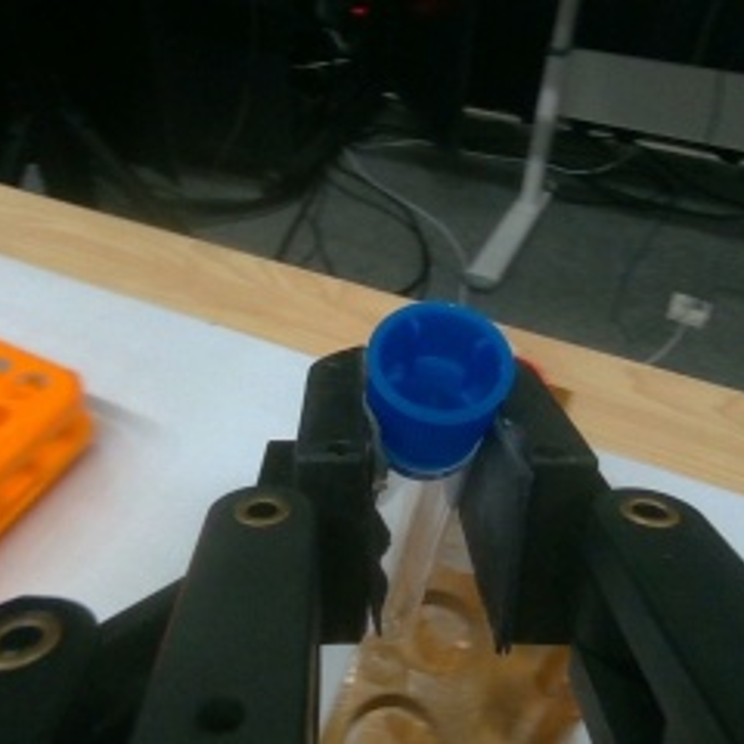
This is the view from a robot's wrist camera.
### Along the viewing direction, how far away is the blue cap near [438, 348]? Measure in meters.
It's roughly 0.094 m from the lens.

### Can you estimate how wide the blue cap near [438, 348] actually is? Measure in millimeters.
It measures about 18 mm.

